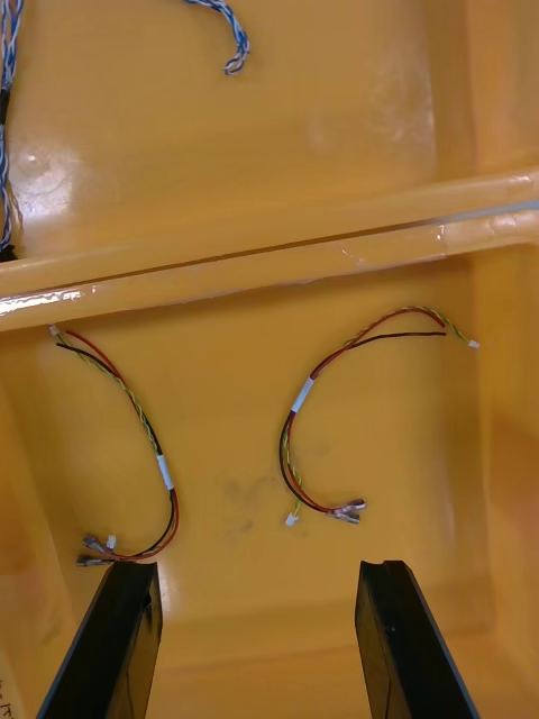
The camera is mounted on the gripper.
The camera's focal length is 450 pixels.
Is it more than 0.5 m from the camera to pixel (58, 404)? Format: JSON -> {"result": false}
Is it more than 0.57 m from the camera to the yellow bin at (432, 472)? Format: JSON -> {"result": false}
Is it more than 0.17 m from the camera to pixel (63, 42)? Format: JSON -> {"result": true}
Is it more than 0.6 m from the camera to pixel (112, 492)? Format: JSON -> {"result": false}
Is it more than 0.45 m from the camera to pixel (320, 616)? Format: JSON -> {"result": false}
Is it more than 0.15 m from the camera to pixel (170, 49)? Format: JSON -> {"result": true}
